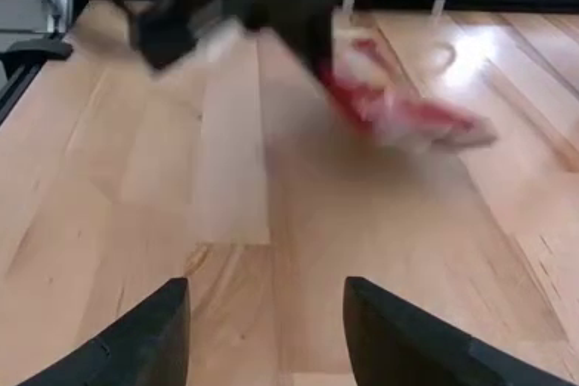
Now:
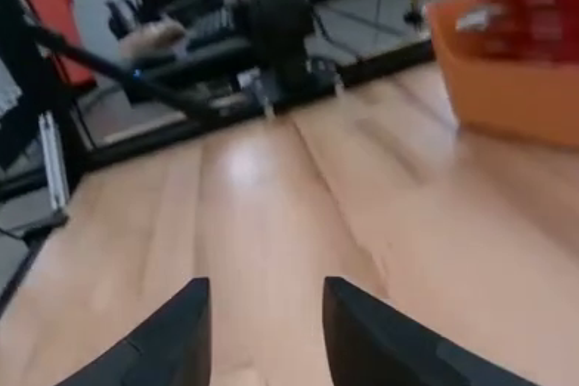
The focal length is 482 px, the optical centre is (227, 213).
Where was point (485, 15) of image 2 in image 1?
out of view
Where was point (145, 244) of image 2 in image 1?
[191, 127]
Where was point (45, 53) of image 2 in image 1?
out of view
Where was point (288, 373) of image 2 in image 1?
out of view
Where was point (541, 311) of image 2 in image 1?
out of view
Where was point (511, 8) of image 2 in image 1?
out of view
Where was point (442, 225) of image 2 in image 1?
out of view
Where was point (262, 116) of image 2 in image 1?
[339, 6]
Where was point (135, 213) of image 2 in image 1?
[171, 77]
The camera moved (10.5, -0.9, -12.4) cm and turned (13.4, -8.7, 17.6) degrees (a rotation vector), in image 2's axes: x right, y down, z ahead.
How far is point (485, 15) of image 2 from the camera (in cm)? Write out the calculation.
In image 1: out of view, so can't triangulate
Depth ≈ 46.1 cm
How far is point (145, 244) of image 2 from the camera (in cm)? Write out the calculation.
In image 1: (191, 127)
Lens distortion: small
With the camera's turn undone = (191, 127) rotated by (-13.4, 8.7, -17.6) degrees = (257, 243)
Parallax in x = 257 - 145 = 112 px
Pixels from centre = 257 - 227 = 30 px
Depth = (focal length × move right - pixels from centre × move ahead) / parallax = (482 × 10.5 - 30 × (-12.4)) / 112 = (5061 - (-372)) / 112 = 5433 / 112 = 48.5 cm
